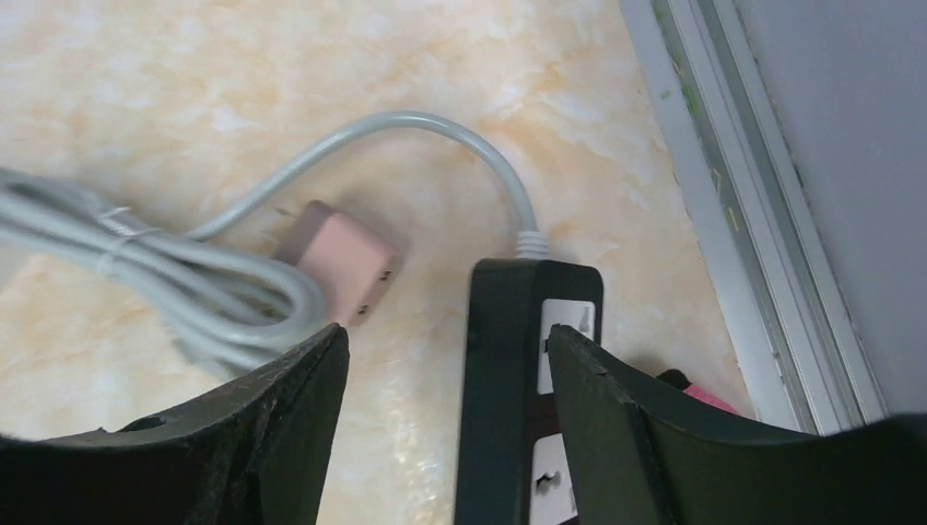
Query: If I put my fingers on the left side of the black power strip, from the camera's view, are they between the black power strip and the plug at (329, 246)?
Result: Yes.
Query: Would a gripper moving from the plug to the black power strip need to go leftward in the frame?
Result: No.
